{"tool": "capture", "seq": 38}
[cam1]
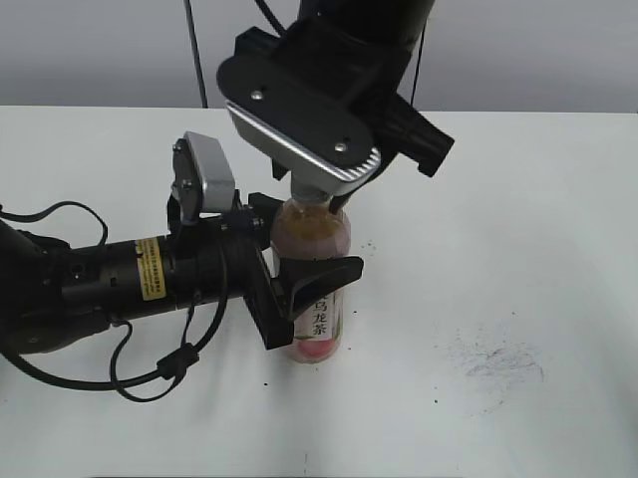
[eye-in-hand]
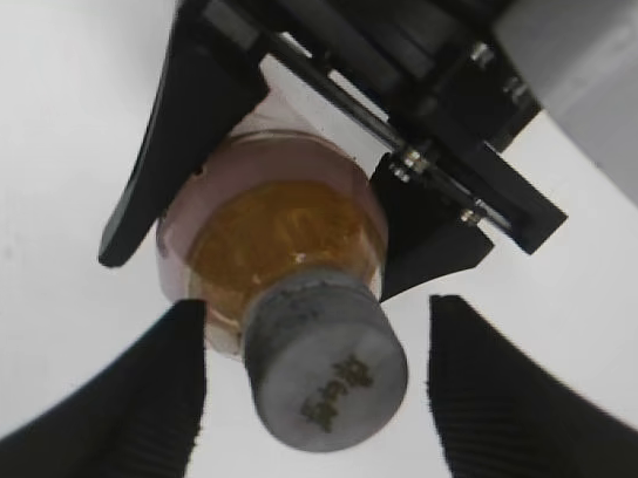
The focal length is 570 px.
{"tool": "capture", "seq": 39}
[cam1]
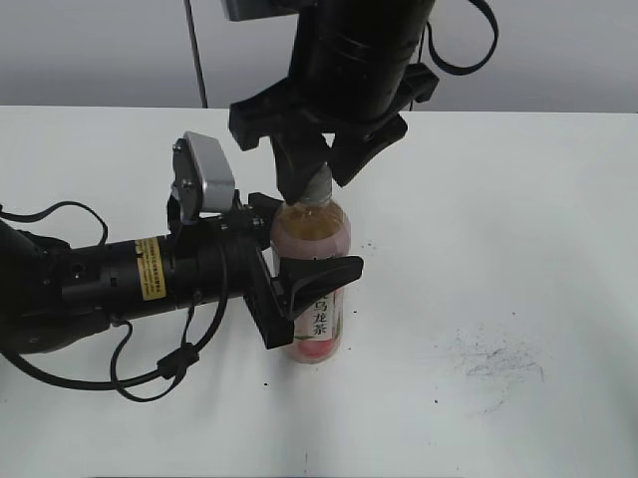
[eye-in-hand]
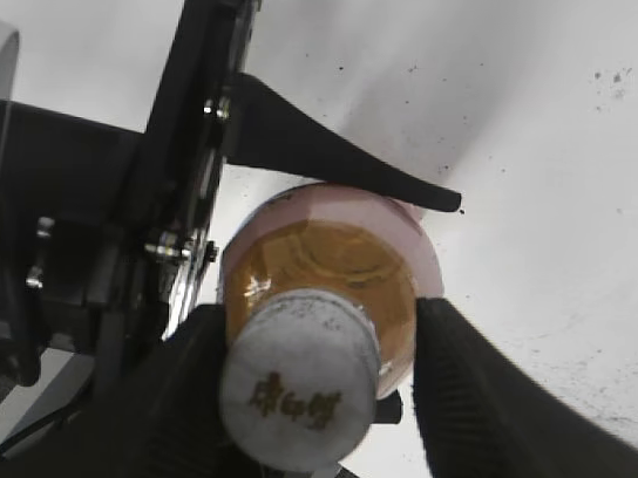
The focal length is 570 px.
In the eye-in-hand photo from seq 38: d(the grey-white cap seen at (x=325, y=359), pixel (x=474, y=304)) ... 11.8 in
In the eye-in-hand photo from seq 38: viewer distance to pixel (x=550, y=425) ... 2.9 in
